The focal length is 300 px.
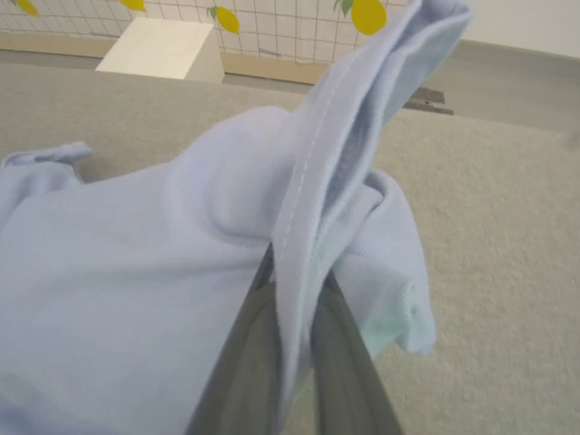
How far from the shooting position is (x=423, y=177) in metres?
0.250

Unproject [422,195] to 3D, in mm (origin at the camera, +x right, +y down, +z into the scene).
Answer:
(106, -18, 241)

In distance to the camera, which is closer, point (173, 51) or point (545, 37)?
point (173, 51)

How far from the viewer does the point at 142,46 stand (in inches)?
25.44

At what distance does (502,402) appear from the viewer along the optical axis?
0.579ft

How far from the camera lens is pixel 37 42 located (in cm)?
81.0

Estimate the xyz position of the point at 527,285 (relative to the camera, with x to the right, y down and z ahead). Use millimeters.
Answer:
(167, 48, 209)

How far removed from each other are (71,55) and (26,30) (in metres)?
0.126

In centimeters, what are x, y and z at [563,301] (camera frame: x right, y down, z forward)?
(19.0, 5.9, 20.5)

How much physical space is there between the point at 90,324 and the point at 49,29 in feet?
3.308

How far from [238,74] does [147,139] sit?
590 mm

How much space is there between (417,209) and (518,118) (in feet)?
2.207

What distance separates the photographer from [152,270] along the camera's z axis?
149 millimetres

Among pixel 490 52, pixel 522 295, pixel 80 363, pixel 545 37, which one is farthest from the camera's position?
pixel 490 52

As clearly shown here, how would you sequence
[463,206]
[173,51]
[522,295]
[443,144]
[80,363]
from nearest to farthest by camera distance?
1. [80,363]
2. [522,295]
3. [463,206]
4. [443,144]
5. [173,51]

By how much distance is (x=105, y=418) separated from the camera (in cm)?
14.1

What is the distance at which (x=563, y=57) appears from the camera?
0.732 m

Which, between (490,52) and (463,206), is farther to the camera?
(490,52)

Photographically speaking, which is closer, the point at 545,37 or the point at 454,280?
the point at 454,280

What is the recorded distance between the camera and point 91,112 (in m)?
0.284

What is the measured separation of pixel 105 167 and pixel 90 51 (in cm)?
80.6

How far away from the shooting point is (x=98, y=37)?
762mm

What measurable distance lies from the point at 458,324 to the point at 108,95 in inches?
14.53
